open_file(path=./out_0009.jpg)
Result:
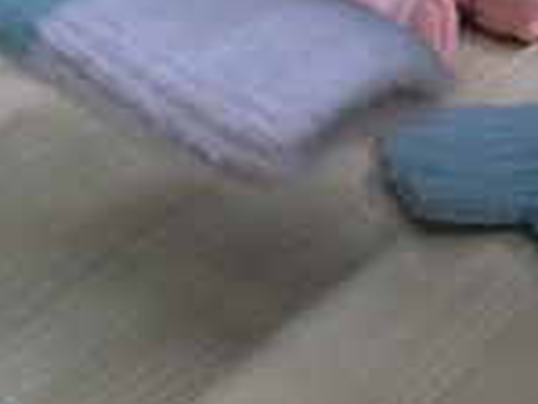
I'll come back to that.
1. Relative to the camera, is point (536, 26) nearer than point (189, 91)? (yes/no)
No
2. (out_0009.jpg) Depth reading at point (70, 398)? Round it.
About 7in
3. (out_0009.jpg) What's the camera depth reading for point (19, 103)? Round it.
About 13in
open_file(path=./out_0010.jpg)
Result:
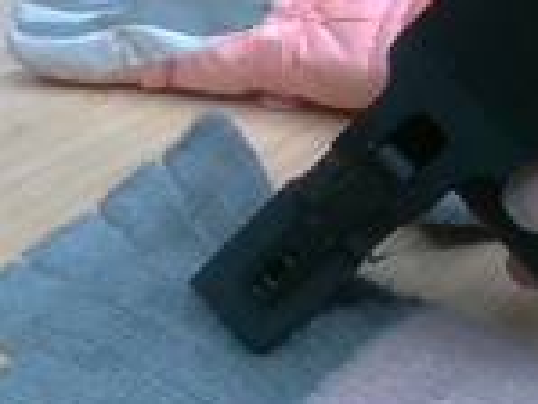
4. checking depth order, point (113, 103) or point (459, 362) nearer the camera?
Point (459, 362)
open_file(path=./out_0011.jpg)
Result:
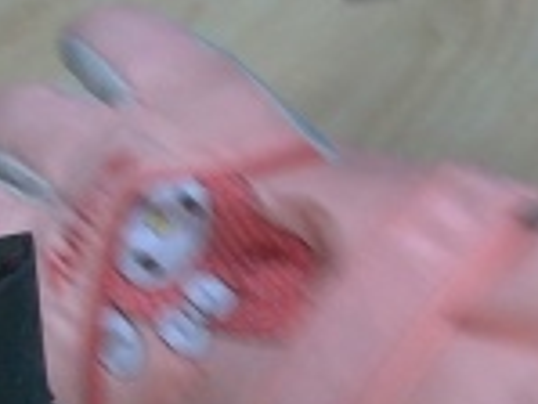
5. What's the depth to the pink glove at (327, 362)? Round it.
About 6in
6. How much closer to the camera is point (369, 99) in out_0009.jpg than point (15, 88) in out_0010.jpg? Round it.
8in
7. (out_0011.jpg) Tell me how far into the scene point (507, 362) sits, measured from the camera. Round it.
About 5in
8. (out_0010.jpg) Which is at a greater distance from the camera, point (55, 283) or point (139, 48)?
Point (139, 48)
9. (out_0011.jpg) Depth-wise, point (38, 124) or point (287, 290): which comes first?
Point (287, 290)
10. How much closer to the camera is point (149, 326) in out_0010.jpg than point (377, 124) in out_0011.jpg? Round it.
5in
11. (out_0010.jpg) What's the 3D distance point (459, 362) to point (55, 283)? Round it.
About 4in
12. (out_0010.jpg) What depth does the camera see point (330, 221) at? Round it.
About 6in
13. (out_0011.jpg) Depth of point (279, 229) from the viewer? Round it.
About 6in
